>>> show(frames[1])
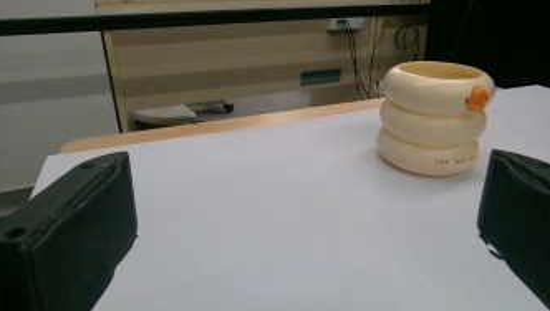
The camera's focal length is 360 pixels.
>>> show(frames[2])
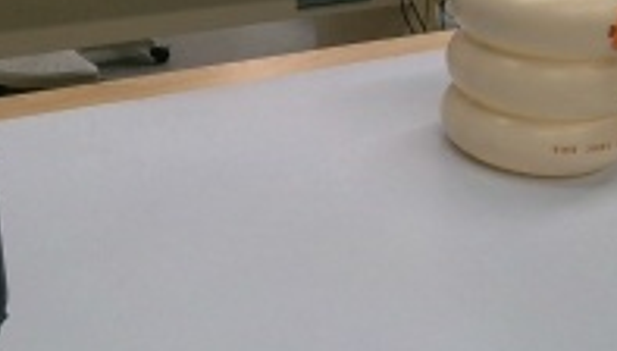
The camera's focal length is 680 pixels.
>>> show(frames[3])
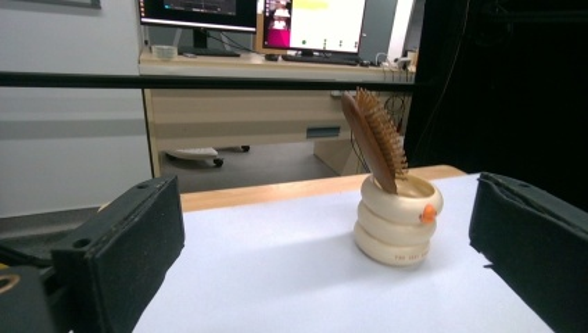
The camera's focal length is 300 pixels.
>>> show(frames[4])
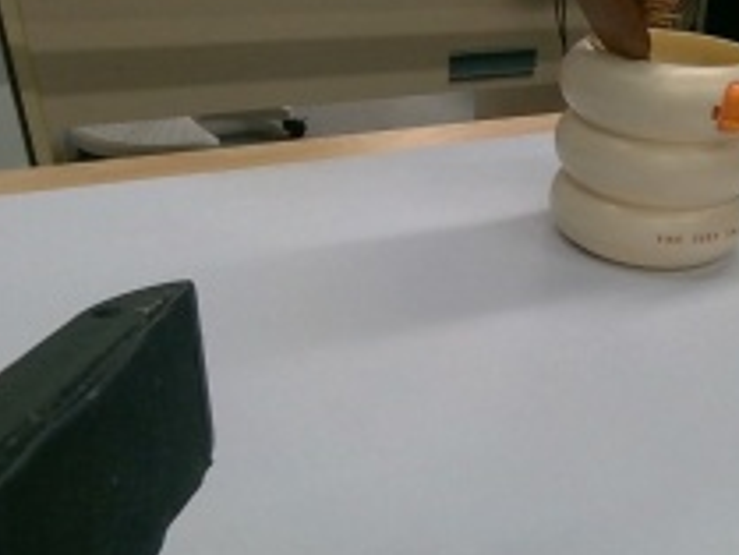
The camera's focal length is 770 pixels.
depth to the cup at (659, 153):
33 cm
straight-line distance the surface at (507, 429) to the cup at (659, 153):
15 cm
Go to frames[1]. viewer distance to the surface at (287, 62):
159 cm
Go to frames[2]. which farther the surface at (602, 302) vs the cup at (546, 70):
The cup at (546, 70)
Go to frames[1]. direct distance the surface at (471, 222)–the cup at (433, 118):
10 cm
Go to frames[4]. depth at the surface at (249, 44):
148 cm
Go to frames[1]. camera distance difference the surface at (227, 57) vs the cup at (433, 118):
114 cm
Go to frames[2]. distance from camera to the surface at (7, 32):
137 cm
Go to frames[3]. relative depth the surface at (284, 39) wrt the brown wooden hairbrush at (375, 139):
141 cm
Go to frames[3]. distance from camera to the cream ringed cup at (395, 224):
37 cm
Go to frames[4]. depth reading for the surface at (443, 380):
29 cm
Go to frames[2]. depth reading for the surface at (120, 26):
148 cm
